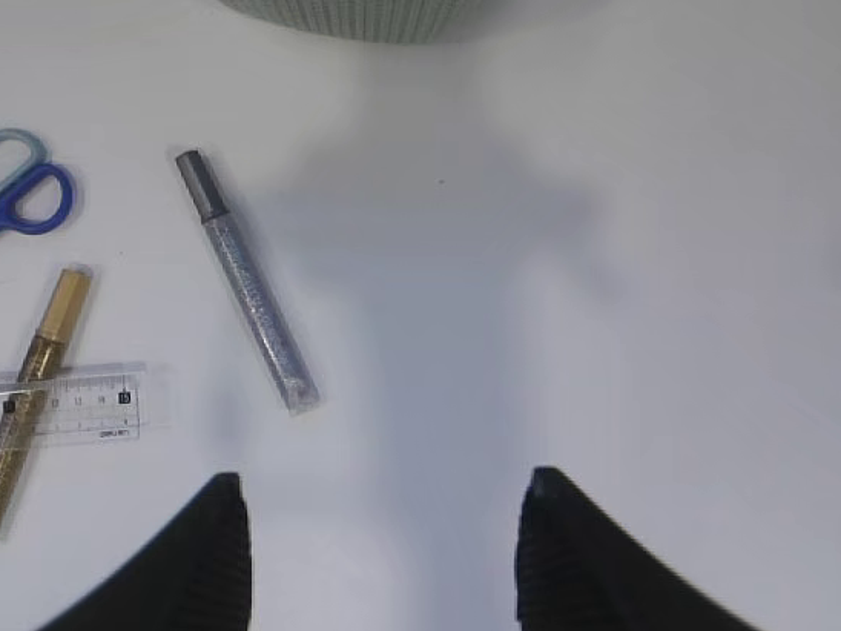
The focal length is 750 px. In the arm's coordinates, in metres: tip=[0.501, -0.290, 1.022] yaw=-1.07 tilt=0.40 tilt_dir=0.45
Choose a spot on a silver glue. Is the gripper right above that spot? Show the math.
Silver glue: pixel (247, 286)
Where the gripper would land: (361, 371)
Error right in the picture ~ -0.052 m
Error up in the picture ~ 0.041 m
Picture right, in the arm's axes = (cos(yaw), sin(yaw)) = (cos(-1.07), sin(-1.07)) = (0.480, -0.877)
Picture up, in the arm's axes = (-sin(yaw), cos(yaw)) = (0.877, 0.480)
Move = error right * picture right + error up * picture up = -0.052 * (0.480, -0.877) + 0.041 * (0.877, 0.480) = (0.011, 0.065) m
Target = tip + move = (0.501, -0.290) + (0.011, 0.065) = (0.512, -0.225) m
Length of the move = sqrt(0.011**2 + 0.065**2) = 0.066 m
Lined up (within 0.02 m)? 0.066 >= 0.02, so no
